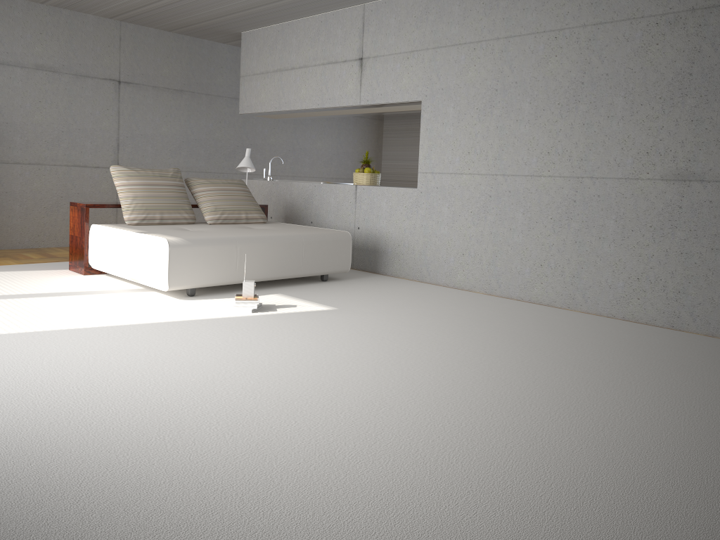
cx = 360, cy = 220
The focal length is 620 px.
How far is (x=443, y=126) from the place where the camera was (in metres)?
6.52

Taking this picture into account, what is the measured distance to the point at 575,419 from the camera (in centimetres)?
291

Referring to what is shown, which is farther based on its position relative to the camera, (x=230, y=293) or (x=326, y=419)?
(x=230, y=293)

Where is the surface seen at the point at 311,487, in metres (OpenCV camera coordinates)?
(-0.17, 0.93, 2.16)

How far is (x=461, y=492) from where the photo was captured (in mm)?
2172

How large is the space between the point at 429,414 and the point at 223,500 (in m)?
1.15

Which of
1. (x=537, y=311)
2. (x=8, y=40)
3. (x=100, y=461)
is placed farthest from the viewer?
(x=8, y=40)

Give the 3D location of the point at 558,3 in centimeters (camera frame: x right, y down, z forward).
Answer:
(179, -195, 560)

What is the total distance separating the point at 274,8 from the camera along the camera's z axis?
303 inches

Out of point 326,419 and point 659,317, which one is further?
point 659,317

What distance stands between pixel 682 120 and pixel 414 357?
2.93 m

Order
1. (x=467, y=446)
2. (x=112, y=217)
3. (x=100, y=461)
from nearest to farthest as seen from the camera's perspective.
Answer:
(x=100, y=461) → (x=467, y=446) → (x=112, y=217)

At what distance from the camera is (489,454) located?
8.17ft

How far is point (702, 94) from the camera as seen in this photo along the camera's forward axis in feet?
15.7

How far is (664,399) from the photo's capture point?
3.25m

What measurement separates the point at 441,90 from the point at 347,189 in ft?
5.70

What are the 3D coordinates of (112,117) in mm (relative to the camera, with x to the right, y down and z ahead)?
(-3472, -1446, 8706)

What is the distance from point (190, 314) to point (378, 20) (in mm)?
4154

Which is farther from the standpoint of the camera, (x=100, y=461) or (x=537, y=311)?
(x=537, y=311)

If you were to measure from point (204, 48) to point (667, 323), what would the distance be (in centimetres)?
760

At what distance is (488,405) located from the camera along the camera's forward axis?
3.05m

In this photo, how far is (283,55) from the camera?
27.5 ft

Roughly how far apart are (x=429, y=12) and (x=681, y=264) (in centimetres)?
358
